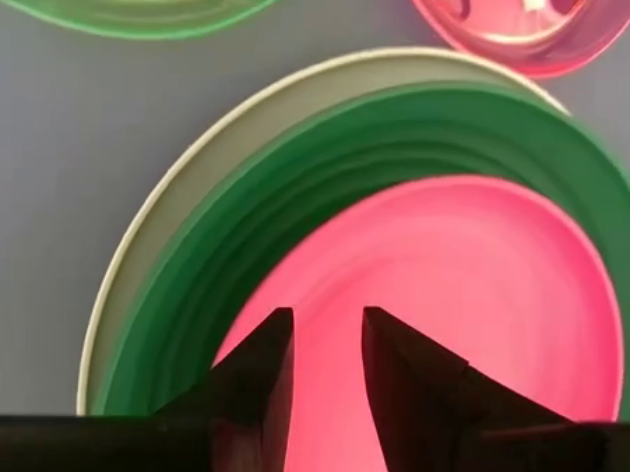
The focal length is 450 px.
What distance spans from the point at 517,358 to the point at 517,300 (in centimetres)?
2.8

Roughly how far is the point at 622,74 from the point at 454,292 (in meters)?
0.162

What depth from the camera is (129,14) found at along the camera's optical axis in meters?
0.147

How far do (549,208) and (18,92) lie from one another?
0.195 m

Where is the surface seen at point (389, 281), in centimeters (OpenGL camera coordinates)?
(2.8, -1.7, -17.4)

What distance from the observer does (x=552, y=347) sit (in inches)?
8.36

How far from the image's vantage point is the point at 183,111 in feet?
0.520

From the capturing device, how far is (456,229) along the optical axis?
0.180 m

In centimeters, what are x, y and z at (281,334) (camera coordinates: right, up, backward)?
(-0.7, -1.9, -8.7)

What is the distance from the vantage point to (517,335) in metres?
0.209

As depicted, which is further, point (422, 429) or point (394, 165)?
point (394, 165)

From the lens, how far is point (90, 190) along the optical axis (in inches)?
5.86

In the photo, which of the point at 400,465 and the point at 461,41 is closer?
the point at 400,465

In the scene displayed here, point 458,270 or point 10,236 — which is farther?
point 458,270

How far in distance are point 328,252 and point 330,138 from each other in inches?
1.48

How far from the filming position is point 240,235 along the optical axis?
0.465 ft

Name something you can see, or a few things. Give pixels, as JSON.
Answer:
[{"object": "white plate", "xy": [134, 285]}]

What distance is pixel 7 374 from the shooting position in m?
0.144
